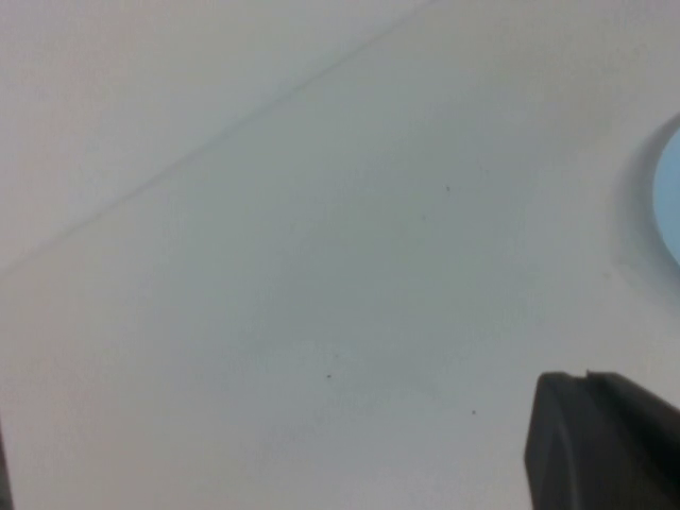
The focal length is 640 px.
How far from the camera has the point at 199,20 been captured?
20.06 inches

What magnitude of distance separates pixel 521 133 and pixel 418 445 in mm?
236

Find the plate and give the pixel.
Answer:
[672,198]

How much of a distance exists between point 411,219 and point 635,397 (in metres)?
0.365

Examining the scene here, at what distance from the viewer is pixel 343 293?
0.451 m

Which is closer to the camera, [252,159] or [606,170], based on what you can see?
[606,170]

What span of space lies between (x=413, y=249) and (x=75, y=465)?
0.907 ft

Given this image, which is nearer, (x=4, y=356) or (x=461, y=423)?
(x=461, y=423)

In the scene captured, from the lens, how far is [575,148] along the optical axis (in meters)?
0.445

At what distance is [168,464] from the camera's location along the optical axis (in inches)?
16.67

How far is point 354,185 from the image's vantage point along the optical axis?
501 millimetres

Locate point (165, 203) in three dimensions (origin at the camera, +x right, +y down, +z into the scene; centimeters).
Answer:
(-15.4, -5.0, 56.4)

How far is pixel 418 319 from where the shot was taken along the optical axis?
1.376 feet

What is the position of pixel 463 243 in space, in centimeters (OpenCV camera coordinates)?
(8.2, -1.2, 43.7)

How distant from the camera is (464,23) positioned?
55.0 centimetres

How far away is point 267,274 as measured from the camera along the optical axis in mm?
483

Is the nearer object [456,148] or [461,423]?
[461,423]

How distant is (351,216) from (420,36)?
187 millimetres
